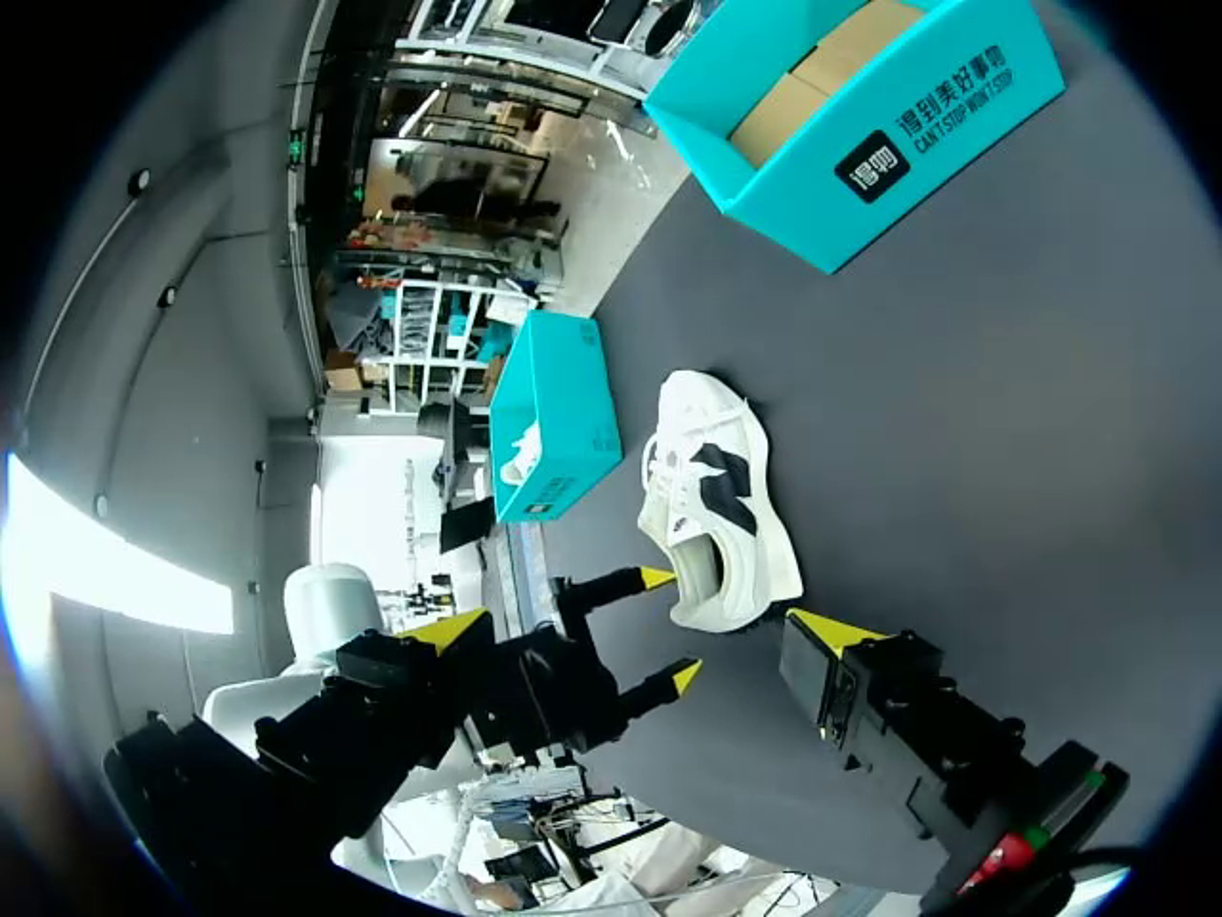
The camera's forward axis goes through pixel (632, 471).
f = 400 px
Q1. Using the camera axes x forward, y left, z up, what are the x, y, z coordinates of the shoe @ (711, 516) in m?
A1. (0.352, -0.062, -0.041)

